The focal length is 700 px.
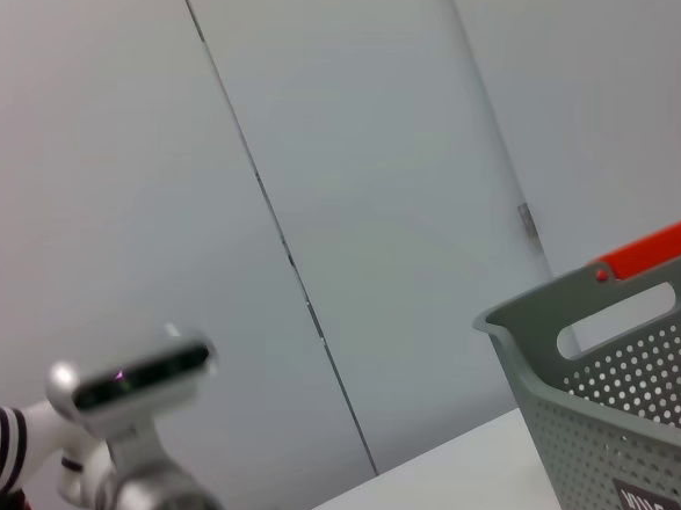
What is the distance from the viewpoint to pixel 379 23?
0.856 m

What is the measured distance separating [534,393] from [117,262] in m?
0.579

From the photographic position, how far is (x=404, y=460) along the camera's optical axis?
890 millimetres

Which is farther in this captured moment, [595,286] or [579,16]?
[579,16]

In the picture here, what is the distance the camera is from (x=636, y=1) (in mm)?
627

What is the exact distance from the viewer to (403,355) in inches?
34.77

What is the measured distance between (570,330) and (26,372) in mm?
673

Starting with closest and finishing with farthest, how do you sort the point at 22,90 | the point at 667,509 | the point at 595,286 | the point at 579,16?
the point at 667,509 < the point at 595,286 < the point at 579,16 < the point at 22,90

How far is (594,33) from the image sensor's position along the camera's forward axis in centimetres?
69.0

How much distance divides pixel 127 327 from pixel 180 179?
19.1cm

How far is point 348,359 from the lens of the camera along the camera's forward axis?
0.878m

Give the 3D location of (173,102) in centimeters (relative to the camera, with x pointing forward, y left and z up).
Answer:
(84.5, 19.9, 18.2)

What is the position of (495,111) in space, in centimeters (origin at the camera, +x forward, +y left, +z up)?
(86.1, -19.0, 17.5)

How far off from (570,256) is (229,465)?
48.8cm

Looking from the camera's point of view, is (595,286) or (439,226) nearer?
(595,286)

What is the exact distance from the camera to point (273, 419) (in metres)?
0.876

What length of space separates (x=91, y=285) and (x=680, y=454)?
702mm

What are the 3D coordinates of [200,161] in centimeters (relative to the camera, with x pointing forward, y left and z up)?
(85.0, 16.9, 11.2)

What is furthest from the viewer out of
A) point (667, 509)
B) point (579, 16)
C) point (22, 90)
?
point (22, 90)

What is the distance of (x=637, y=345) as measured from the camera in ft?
1.825

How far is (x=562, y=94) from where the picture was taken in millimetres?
757

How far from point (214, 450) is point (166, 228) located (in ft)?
0.918

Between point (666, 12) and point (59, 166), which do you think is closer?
point (666, 12)
